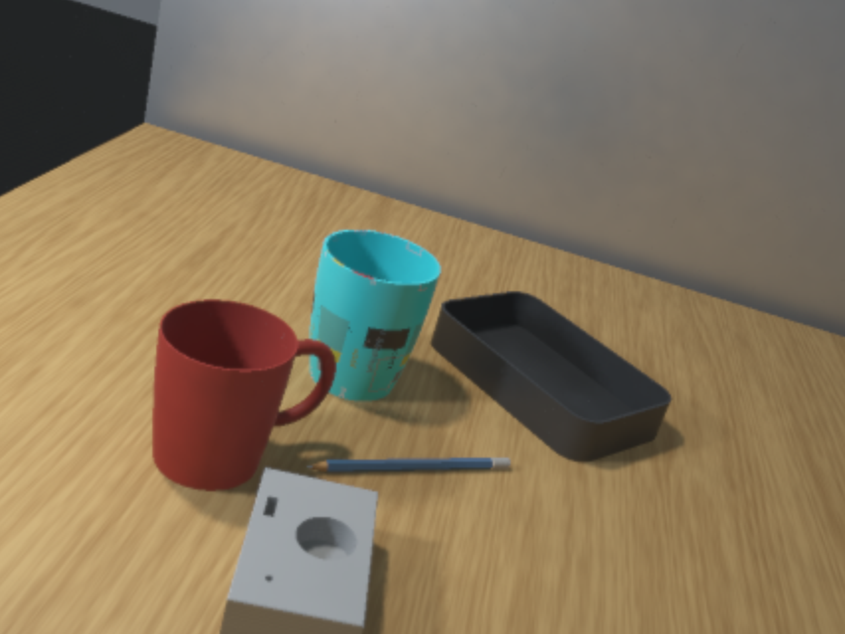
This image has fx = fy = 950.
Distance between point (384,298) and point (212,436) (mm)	156
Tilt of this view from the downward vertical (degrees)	64
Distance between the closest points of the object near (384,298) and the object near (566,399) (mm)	55
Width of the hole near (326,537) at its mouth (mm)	33
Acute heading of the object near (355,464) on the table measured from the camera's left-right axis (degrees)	20
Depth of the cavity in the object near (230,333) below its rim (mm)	84
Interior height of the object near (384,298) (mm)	95
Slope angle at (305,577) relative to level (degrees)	0
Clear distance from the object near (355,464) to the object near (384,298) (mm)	71
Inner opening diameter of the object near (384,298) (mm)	80
